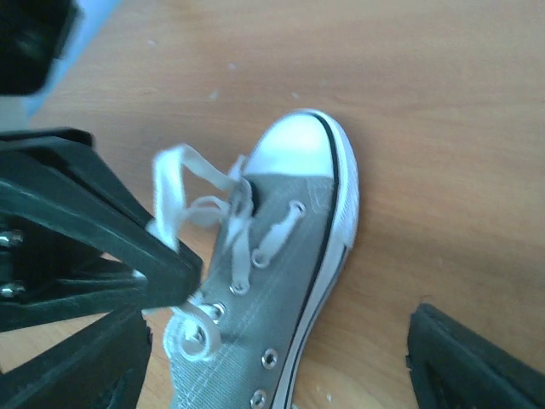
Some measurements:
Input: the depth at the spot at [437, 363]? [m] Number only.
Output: 0.08
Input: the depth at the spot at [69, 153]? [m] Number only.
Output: 0.13
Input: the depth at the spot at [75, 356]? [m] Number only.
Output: 0.06
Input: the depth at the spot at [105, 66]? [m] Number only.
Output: 0.52
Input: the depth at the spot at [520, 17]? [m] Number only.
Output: 0.22
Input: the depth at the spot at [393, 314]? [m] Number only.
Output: 0.17
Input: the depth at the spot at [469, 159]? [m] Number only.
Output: 0.19
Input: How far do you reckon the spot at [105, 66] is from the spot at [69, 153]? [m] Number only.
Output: 0.47
